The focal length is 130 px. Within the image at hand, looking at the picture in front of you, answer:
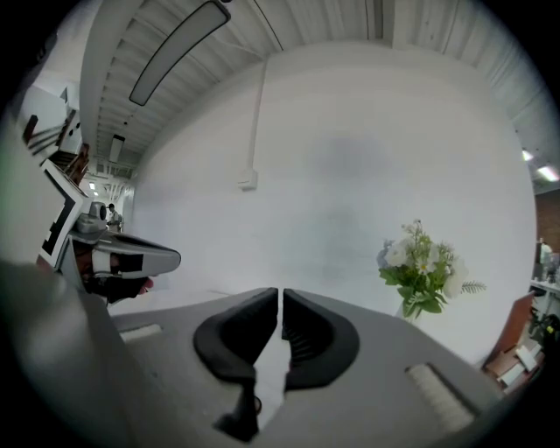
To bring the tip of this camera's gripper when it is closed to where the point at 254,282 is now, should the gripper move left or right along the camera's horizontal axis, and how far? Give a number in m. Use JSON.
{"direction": "left", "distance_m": 0.123}

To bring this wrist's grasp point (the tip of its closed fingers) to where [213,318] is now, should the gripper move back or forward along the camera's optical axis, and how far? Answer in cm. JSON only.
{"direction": "back", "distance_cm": 4.8}

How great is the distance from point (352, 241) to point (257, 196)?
445 millimetres

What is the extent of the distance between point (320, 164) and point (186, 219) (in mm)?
935

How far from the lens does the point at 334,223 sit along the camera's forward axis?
1.541 ft

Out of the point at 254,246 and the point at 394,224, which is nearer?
the point at 394,224

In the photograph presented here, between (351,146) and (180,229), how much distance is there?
1.190 m

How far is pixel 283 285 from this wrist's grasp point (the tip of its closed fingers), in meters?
0.473

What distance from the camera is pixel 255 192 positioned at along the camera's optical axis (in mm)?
611

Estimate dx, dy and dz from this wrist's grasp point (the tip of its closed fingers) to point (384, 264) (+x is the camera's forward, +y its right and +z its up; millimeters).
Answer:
(122, 221, -33)

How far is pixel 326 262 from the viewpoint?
47.2cm

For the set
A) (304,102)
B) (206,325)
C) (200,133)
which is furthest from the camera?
(200,133)

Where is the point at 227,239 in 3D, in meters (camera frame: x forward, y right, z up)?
(0.663, -0.282, -0.083)

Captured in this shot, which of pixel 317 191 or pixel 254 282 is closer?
pixel 317 191

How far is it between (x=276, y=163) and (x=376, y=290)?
66.5cm

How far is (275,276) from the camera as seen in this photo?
21.59 inches

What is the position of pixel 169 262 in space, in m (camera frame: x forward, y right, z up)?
(0.135, -0.143, -0.050)

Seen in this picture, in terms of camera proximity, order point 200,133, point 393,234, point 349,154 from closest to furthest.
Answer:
point 393,234, point 349,154, point 200,133

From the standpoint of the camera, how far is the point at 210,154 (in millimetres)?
780

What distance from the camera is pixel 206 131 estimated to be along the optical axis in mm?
840

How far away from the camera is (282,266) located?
1.769 ft

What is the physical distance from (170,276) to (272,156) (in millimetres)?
1302

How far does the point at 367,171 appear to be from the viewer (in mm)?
429

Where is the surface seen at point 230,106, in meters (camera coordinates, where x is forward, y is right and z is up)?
(0.759, -0.382, 0.877)

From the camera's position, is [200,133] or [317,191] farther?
[200,133]

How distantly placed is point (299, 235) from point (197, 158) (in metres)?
0.953

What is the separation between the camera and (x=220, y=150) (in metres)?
0.742
